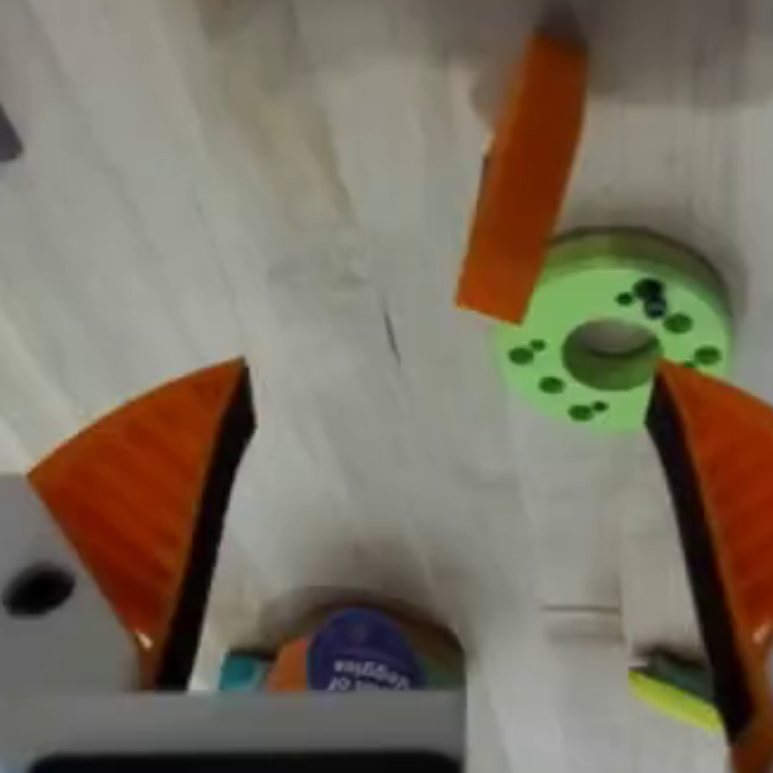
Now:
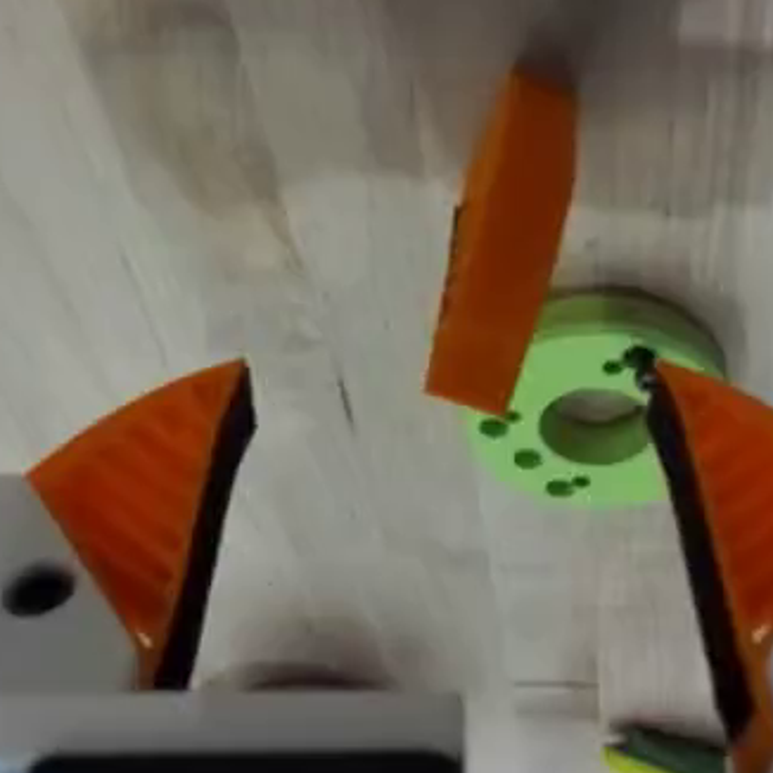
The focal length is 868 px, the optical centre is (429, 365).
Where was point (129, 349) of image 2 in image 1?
[201, 288]
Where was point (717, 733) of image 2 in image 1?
hidden
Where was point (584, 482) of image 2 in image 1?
[603, 407]
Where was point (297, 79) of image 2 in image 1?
[349, 44]
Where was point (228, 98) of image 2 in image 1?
[290, 62]
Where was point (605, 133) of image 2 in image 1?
[616, 89]
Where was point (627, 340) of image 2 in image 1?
[637, 274]
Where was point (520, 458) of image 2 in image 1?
[545, 384]
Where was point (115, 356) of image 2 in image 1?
[188, 295]
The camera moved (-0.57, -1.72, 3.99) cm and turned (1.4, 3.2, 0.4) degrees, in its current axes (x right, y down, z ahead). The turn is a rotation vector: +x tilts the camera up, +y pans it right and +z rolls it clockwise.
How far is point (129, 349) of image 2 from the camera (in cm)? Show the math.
In image 1: (201, 288)
Lens distortion: small
With the camera's turn undone = (201, 288) rotated by (-1.4, -3.2, -0.4) degrees = (148, 310)
Parallax in y = 310 - 349 = -39 px
Pixels from centre = 310 - 365 = -55 px
Depth = (focal length * move down - pixels from centre * move ahead) / parallax = (868 * (-1.72) - (-55) * 3.99) / (-39) = (-1492.96 - (-219.45)) / (-39) = -1273.51 / (-39) = 32.7 cm
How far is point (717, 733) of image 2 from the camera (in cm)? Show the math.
In image 1: hidden, so can't triangulate
Estimated depth ≈ 46.1 cm
